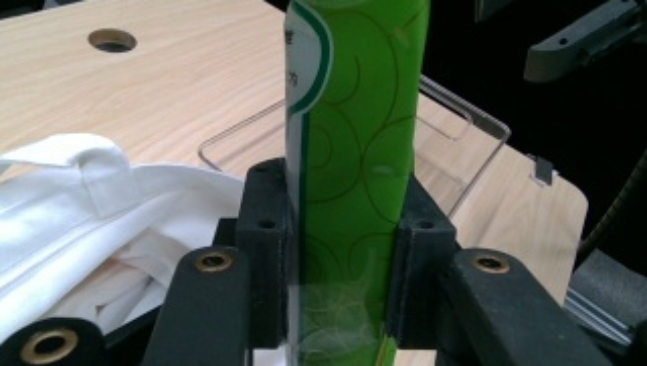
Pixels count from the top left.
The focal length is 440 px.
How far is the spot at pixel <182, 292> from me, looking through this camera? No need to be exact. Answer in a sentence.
The depth is 66 mm.
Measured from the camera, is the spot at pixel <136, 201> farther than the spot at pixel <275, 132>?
no
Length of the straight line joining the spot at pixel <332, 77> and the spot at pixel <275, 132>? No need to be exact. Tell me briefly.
369 mm or so.
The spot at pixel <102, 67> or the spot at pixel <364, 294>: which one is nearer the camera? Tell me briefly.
Closer: the spot at pixel <364, 294>
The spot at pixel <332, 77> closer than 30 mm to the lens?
no
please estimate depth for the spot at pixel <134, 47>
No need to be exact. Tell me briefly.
Roughly 470 mm.
